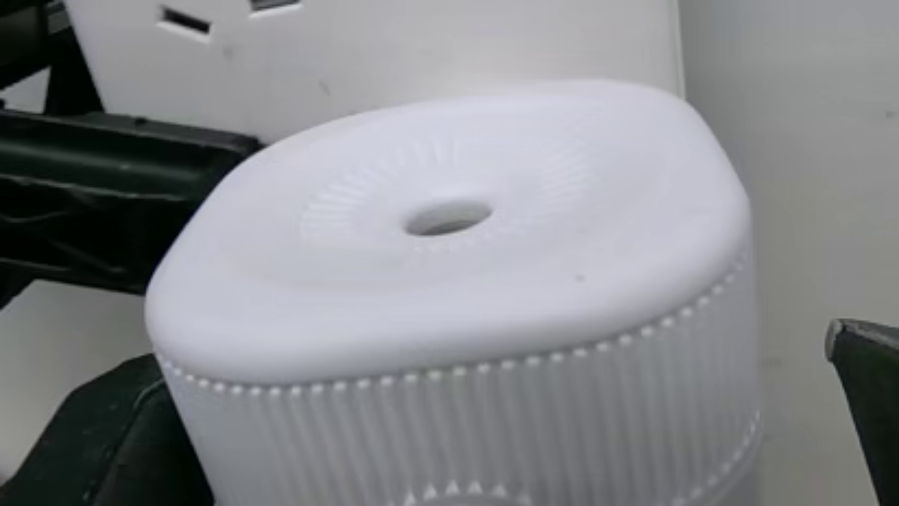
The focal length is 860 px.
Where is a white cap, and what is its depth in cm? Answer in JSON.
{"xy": [454, 326], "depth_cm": 6.5}
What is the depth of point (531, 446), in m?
0.067
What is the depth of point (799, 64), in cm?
16.1
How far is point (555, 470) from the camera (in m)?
0.068
